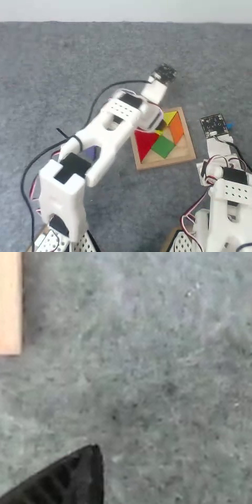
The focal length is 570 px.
| the point at (174, 311) depth value (metres) | 0.136 |
| the point at (81, 368) depth value (metres) | 0.135 |
| the point at (108, 346) depth value (metres) | 0.135 |
| the point at (28, 319) depth value (metres) | 0.132 |
